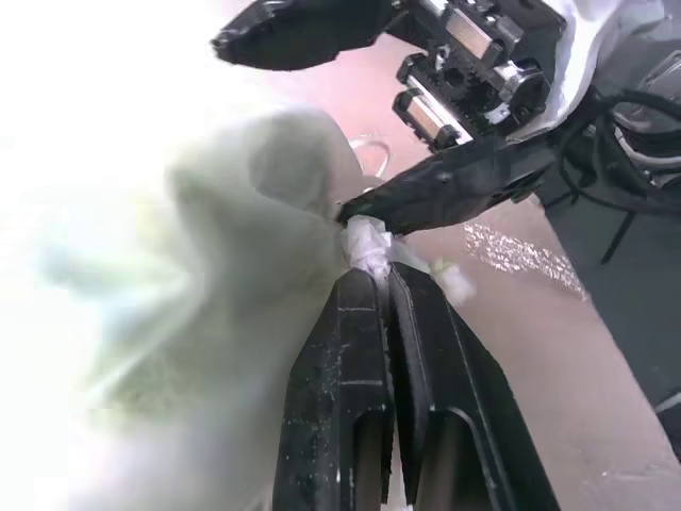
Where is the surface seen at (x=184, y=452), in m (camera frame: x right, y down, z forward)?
(-0.025, 0.032, 0.068)

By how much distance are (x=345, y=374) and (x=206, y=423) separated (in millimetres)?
27

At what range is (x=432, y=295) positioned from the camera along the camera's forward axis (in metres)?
0.075

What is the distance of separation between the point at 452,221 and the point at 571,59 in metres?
0.066

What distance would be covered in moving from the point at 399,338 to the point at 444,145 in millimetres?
91

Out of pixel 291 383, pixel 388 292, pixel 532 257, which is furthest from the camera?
pixel 532 257

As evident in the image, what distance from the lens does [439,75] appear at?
14.1 cm

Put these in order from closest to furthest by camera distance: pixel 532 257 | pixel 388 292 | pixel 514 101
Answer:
pixel 388 292, pixel 514 101, pixel 532 257

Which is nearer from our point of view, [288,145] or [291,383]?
[291,383]

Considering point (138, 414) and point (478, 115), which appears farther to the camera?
point (478, 115)

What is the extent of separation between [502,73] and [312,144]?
0.208 ft

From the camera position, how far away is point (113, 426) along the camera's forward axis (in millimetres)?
66

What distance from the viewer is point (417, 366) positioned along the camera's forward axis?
63 mm

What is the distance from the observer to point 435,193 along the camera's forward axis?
113 millimetres

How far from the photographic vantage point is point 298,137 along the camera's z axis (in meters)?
0.104

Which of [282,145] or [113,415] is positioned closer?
[113,415]

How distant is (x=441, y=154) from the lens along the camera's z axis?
0.381 ft

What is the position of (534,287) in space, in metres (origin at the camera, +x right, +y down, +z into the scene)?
(0.116, 0.019, 0.250)

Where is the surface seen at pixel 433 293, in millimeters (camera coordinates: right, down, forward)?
(17, 7, 76)

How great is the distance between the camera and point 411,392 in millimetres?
63

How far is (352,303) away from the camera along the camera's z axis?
72 millimetres

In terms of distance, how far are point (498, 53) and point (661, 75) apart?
114 mm
